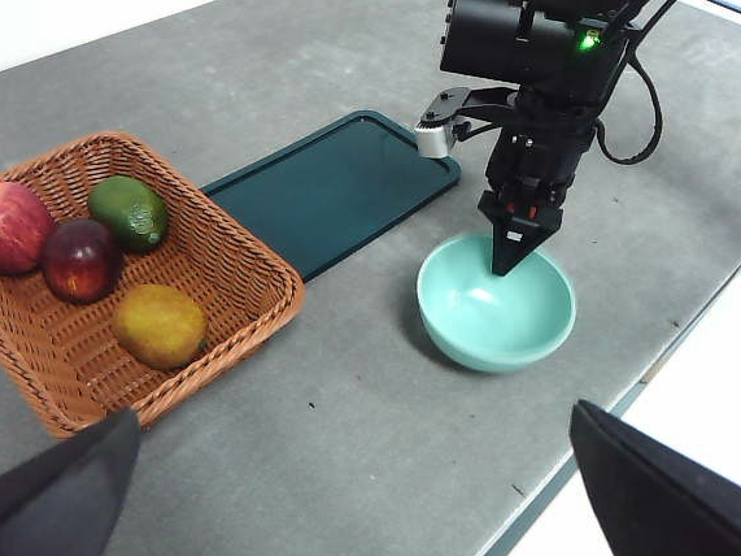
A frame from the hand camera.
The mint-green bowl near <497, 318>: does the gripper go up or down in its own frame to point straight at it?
down
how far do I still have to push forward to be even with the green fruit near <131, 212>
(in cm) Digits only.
38.0
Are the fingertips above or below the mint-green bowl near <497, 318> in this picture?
below
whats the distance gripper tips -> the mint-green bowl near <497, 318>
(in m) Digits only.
0.394
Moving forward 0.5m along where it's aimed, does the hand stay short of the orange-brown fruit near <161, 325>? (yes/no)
no
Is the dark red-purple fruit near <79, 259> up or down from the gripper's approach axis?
down
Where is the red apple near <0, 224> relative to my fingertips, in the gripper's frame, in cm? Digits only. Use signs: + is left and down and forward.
[28.0, 5.1, 34.3]
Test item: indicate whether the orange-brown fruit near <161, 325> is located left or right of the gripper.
left
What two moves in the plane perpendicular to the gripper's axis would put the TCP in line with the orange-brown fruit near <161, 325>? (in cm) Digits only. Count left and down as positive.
[14.3, 11.0]
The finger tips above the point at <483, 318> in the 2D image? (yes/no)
no
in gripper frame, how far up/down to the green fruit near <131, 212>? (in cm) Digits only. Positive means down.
5.1
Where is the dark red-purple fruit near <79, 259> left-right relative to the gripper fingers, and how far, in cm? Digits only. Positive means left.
21.6
